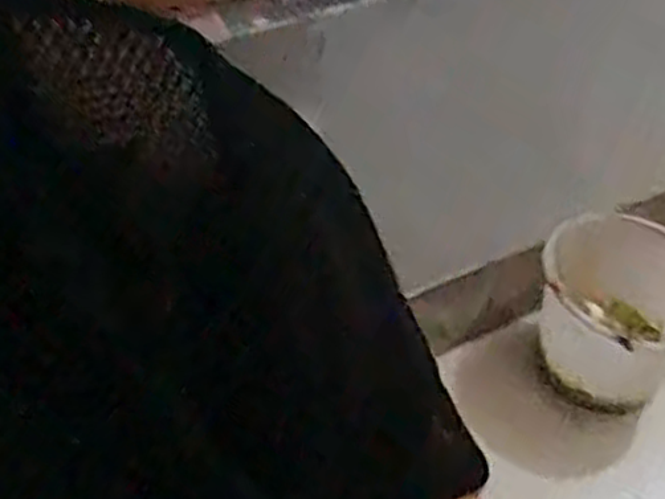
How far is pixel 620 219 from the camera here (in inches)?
65.70

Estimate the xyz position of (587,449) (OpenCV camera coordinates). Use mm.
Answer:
(476, 373, 1714)

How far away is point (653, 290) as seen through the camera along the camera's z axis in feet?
5.544

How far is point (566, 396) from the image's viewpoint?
5.553 feet

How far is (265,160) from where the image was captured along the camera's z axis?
356mm

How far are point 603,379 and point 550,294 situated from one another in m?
0.180

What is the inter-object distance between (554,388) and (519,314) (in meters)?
0.157

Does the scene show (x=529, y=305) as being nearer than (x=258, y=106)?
No

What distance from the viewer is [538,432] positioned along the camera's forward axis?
174.5cm

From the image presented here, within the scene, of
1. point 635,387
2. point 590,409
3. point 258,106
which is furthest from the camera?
point 590,409

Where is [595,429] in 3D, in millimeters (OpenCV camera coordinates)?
(490, 336, 1710)

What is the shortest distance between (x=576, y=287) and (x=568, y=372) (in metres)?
0.206

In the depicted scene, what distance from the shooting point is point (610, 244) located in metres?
1.717

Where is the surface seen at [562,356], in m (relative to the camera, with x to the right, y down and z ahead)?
(0.408, 0.190, 1.632)

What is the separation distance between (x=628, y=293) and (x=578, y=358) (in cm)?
20.2

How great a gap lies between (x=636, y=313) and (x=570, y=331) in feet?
0.696

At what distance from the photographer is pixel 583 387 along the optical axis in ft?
5.369

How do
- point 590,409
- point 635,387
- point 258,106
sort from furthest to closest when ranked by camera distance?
point 590,409, point 635,387, point 258,106

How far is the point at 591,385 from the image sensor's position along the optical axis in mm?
1620

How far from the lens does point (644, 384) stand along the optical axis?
152.3 cm

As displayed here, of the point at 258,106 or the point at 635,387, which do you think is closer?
the point at 258,106

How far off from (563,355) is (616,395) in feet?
0.369

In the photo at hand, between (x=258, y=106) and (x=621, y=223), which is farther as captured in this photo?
(x=621, y=223)
